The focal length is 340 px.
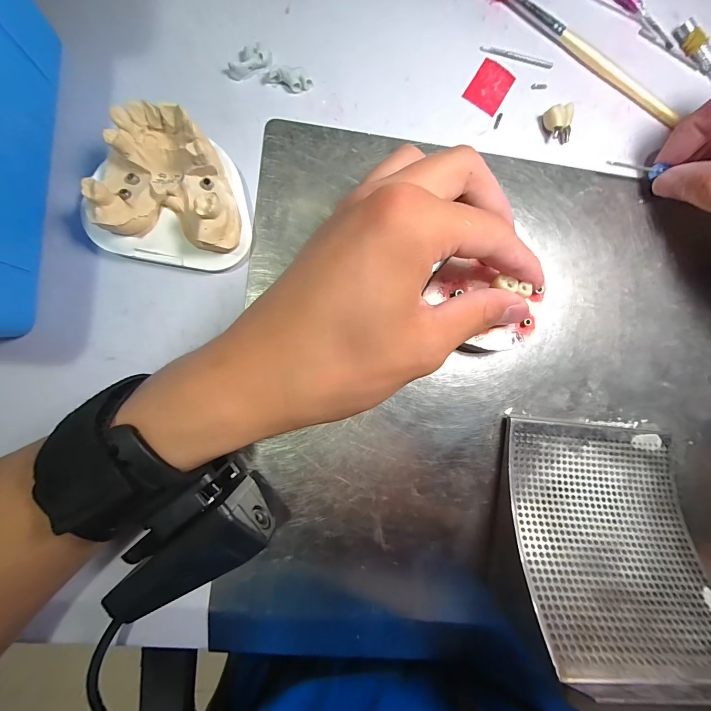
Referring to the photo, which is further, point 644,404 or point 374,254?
point 644,404

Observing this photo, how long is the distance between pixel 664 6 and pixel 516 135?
12.8cm

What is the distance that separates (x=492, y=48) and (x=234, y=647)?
1.197ft

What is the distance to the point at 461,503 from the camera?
0.615 ft

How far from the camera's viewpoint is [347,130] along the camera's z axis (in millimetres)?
186

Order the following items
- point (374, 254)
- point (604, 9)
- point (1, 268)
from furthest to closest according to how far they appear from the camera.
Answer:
point (604, 9)
point (1, 268)
point (374, 254)

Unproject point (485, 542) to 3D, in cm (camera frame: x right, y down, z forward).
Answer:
(7.3, 10.4, 18.9)

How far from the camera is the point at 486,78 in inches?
7.63

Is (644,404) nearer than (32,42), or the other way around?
(32,42)

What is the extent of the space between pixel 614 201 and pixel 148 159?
251 millimetres

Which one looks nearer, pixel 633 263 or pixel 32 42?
pixel 32 42

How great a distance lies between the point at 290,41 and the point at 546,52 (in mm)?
146

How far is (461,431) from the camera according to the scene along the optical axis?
0.617 ft

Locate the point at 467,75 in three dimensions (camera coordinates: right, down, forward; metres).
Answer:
(0.064, -0.160, 0.193)

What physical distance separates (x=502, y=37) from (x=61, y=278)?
0.899 feet

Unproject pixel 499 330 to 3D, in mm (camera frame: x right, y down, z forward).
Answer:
(74, -13, 175)

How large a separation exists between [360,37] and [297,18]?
35 mm

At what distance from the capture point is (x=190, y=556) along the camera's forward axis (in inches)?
5.56

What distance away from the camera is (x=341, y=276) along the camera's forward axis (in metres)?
0.110

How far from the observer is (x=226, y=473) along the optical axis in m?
0.162

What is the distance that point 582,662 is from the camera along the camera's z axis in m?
0.135

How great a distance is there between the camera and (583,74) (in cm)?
19.6

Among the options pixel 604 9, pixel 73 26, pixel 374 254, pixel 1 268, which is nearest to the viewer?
pixel 374 254
